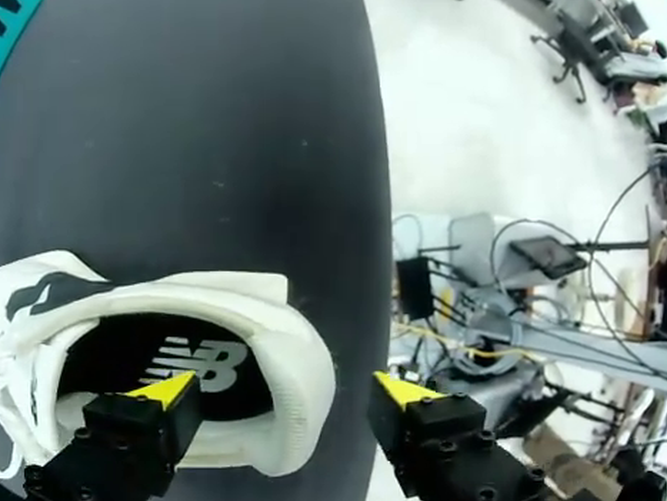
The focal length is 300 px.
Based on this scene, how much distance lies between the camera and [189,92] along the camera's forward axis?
0.588 feet

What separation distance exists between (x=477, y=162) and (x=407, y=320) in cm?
80.5

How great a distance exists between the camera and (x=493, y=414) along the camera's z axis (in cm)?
78.0

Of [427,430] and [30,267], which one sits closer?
[427,430]

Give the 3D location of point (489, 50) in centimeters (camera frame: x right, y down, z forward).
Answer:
(99.1, -119.4, 134.8)

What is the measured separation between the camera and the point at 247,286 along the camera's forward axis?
16.5 centimetres

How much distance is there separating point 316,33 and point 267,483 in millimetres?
371

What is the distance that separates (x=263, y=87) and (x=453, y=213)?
108.4 cm

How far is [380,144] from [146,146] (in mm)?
170

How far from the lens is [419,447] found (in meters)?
0.063

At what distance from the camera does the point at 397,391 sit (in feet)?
0.281

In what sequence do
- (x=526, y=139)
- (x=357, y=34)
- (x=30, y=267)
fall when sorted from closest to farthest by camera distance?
1. (x=30, y=267)
2. (x=357, y=34)
3. (x=526, y=139)

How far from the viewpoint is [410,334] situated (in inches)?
36.32

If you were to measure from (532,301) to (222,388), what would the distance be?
3.911 feet

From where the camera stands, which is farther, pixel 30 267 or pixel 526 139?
pixel 526 139

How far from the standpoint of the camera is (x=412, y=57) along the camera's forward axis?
1.166 meters

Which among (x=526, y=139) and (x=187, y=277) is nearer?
(x=187, y=277)

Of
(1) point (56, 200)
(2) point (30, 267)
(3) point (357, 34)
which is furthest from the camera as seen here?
(3) point (357, 34)

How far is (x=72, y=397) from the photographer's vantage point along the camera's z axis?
0.094 m

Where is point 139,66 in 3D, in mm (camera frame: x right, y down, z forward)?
(-145, -150, 168)

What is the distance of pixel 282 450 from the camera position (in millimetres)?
97

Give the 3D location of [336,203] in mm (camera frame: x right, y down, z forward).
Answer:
(2, -32, 205)

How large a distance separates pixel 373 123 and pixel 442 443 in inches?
8.39
